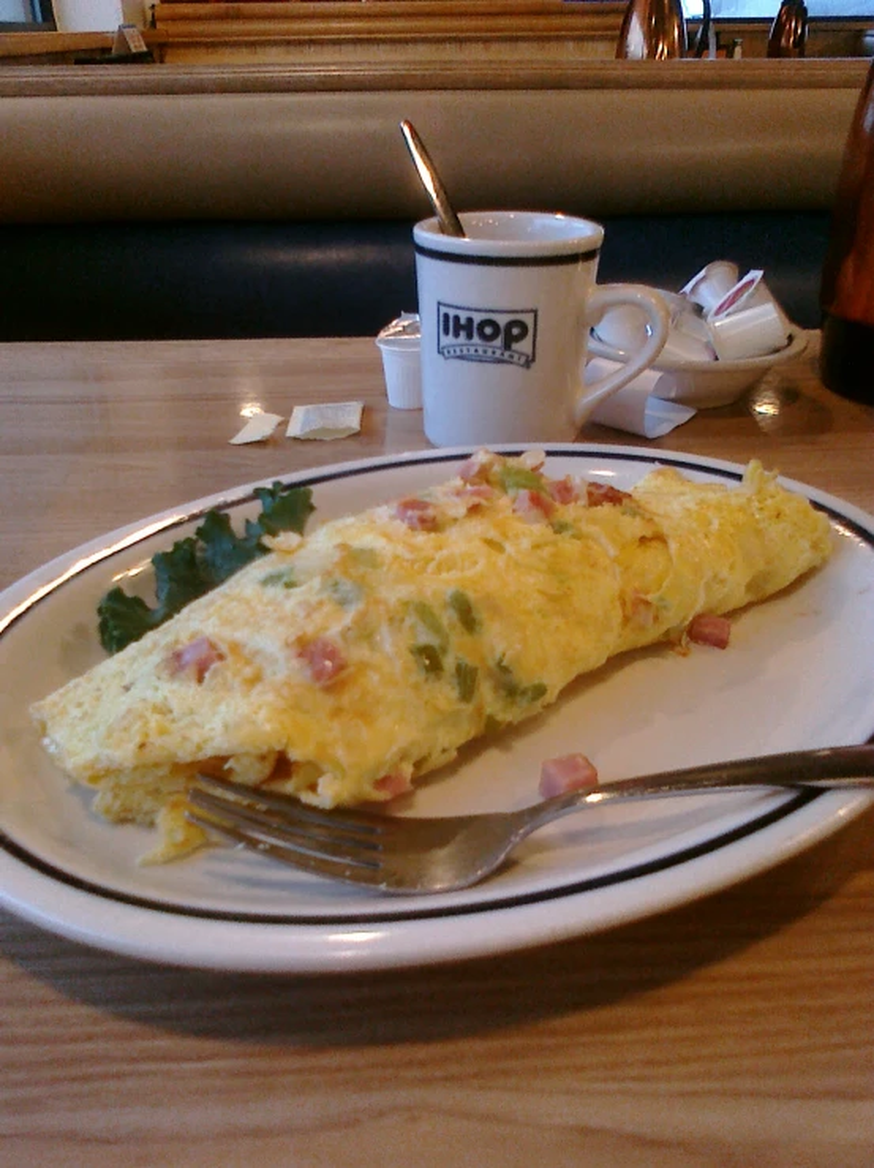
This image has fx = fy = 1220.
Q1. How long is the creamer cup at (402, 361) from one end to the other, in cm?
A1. 4.4

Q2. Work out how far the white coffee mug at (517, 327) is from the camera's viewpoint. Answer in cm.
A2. 47.7

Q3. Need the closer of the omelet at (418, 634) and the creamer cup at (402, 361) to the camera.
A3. omelet

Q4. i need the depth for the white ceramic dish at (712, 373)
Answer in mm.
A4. 546

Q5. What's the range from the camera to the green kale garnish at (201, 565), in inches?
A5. 16.2

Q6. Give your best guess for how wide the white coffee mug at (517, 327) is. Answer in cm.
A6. 9.3

